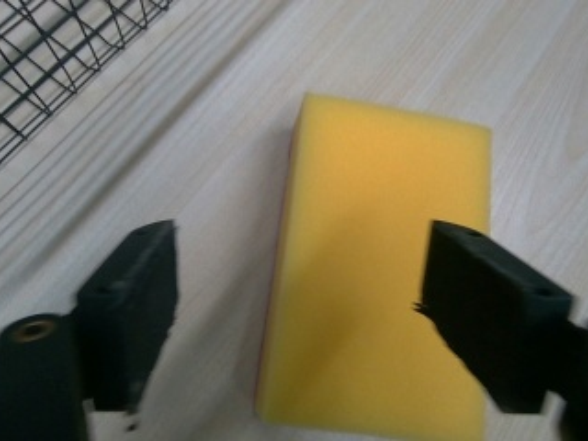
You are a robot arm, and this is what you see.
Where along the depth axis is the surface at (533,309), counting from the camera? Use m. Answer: 0.069 m
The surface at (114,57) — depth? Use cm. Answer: 15.8 cm
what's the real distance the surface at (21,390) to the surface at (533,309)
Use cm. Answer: 7.8 cm
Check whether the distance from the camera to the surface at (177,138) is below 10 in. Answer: Yes
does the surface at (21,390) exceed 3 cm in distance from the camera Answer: Yes
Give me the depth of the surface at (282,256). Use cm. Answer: 13.4 cm
